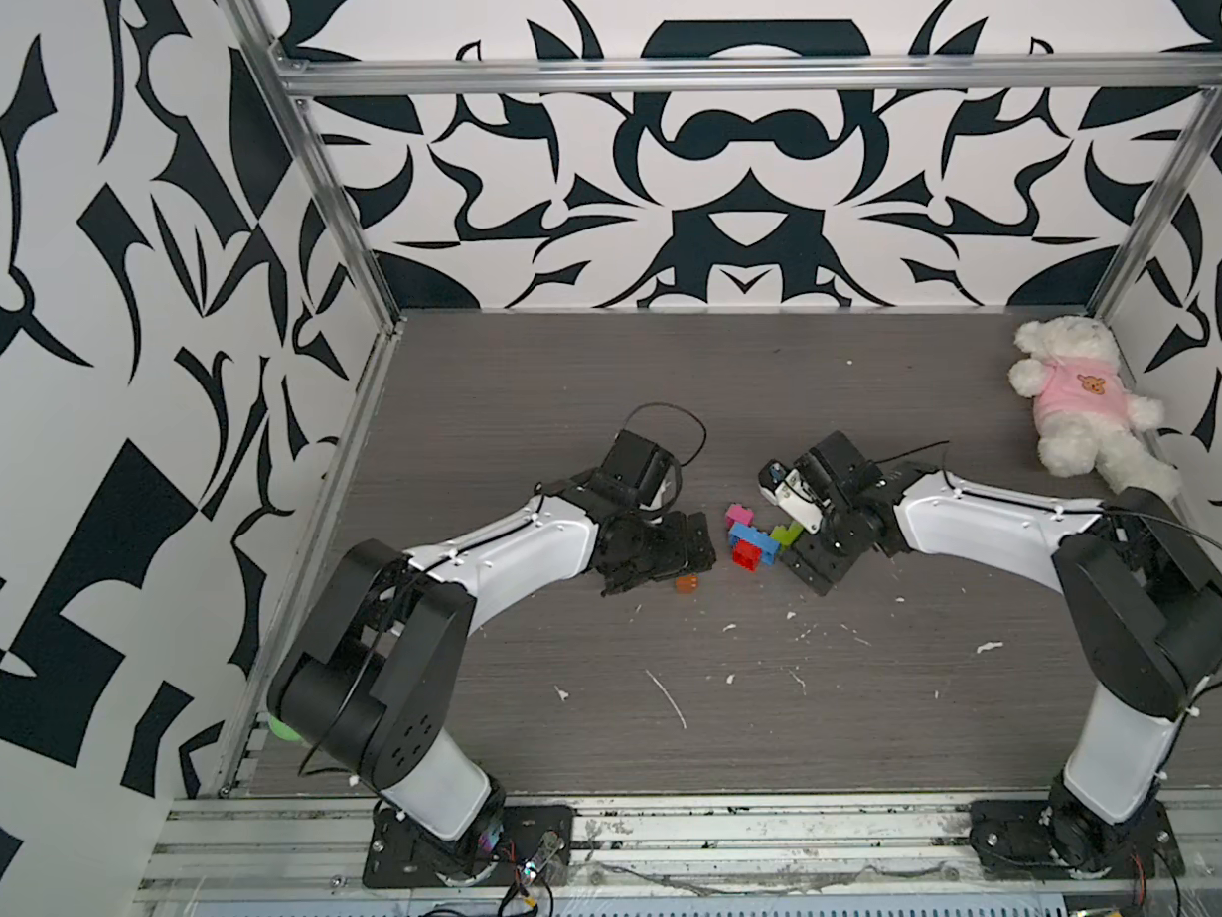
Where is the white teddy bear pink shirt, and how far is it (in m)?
(1090, 416), 1.002 m
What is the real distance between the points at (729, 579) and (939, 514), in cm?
37.6
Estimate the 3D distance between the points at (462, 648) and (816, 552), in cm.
46.7
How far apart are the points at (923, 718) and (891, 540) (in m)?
0.278
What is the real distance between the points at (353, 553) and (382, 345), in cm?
84.2
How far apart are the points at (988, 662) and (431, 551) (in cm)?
66.4
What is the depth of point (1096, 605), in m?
0.489
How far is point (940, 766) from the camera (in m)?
0.810
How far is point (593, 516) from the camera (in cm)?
64.5
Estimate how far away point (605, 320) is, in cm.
124.9
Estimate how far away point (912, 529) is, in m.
0.662
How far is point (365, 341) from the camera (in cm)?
123.6
